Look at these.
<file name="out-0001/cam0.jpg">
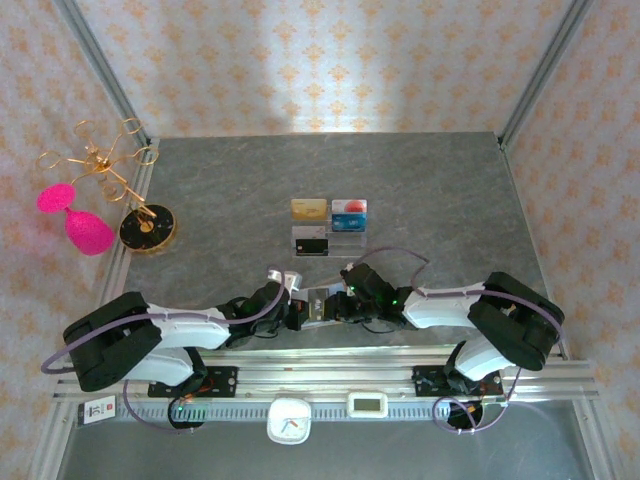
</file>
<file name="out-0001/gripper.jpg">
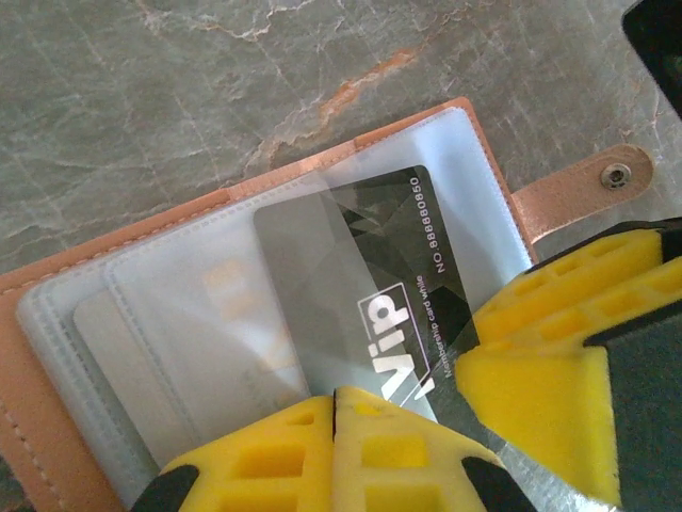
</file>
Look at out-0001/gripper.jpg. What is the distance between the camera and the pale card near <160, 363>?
0.080 metres, roughly.
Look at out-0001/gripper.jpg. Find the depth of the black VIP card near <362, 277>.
It's 0.102 metres away.
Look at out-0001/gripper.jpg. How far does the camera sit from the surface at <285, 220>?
0.094 metres, roughly.
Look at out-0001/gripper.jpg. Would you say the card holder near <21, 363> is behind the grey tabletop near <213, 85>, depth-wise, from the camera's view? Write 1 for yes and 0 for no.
0
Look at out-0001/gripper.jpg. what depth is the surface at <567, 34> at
Approximately 0.219 metres.
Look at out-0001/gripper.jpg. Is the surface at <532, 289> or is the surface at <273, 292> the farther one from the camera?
The more distant is the surface at <532, 289>.
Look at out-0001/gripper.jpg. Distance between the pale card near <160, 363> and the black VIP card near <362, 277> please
Close to 0.048 metres.
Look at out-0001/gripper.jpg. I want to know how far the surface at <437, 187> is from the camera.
Its depth is about 0.130 metres.
